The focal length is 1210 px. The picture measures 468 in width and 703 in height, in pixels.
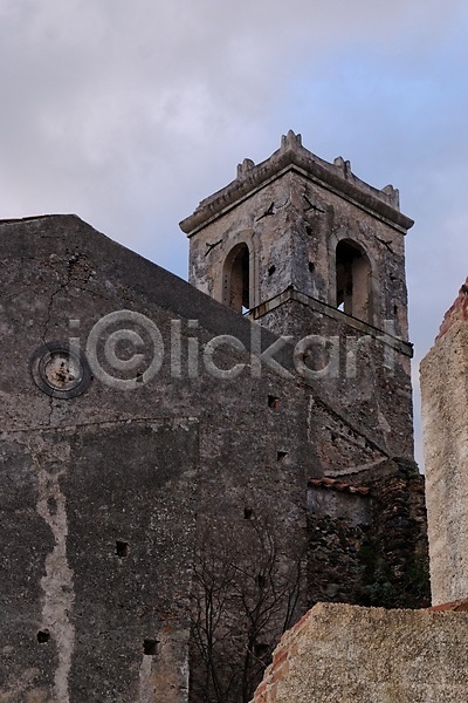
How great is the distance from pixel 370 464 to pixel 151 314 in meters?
5.24

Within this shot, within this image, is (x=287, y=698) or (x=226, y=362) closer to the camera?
(x=287, y=698)

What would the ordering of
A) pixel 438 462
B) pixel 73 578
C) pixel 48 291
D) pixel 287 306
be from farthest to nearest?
1. pixel 287 306
2. pixel 48 291
3. pixel 73 578
4. pixel 438 462

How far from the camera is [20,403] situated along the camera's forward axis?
13578 millimetres

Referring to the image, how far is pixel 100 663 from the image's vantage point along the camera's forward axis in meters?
9.35

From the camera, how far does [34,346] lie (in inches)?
548

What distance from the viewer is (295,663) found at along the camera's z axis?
4.30 metres

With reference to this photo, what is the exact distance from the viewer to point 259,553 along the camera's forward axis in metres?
15.0

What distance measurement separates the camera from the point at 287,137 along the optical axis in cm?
2394

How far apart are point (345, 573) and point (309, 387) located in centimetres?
423

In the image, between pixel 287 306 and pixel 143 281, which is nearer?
pixel 143 281

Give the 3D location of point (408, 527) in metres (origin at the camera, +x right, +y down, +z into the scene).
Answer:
(2.27, 2.29, 15.70)

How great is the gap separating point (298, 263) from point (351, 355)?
80.4 inches

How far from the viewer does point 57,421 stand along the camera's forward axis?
44.9 ft

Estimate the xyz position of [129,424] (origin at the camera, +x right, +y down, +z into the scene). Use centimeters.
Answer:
(-91, 64, 1054)

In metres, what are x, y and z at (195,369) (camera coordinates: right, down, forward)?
(-0.48, 0.23, 15.33)

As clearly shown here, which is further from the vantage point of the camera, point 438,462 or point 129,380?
point 129,380

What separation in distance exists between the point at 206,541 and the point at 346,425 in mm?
4889

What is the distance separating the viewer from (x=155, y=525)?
10055 mm

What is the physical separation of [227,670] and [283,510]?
2.56m

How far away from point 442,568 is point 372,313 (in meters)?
19.0

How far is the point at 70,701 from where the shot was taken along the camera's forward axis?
9219 mm

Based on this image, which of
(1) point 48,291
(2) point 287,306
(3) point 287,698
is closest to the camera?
(3) point 287,698
